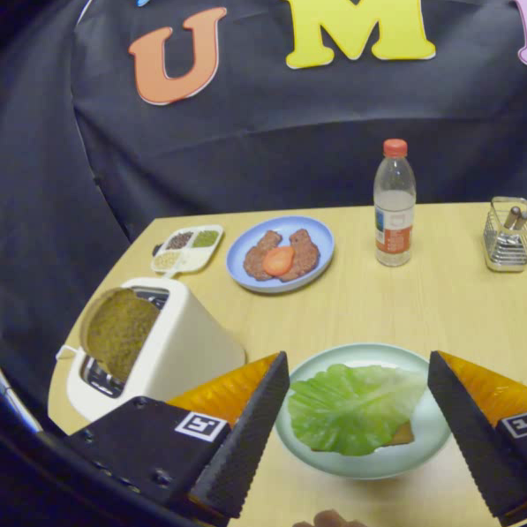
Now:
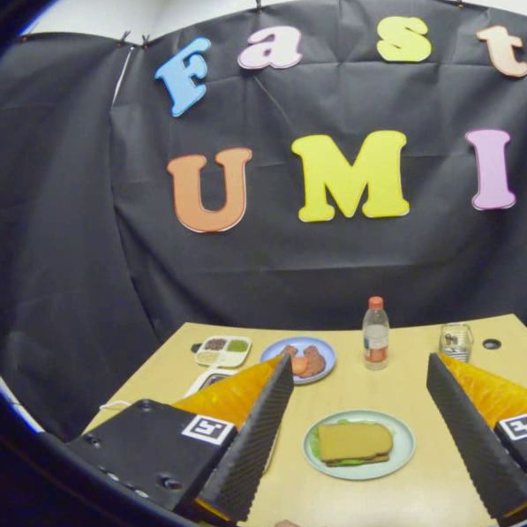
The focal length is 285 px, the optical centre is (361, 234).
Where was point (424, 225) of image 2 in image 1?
[455, 72]
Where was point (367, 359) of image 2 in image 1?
[381, 248]
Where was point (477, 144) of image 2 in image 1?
[519, 0]
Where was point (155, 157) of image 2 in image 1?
[117, 45]
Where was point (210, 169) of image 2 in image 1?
[176, 36]
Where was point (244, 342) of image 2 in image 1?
[214, 232]
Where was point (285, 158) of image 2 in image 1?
[268, 6]
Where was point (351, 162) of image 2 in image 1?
[355, 1]
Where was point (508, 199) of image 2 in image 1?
out of view
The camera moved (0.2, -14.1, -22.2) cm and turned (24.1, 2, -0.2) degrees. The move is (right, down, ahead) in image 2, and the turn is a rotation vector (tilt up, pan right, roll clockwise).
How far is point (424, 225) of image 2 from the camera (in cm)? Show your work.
Same point in image 1: (455, 72)
Lens distortion: too large to triangulate
Depth ≈ 91.1 cm
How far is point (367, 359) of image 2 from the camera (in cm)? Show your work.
Same point in image 1: (381, 248)
Lens distortion: too large to triangulate
Depth ≈ 63.0 cm
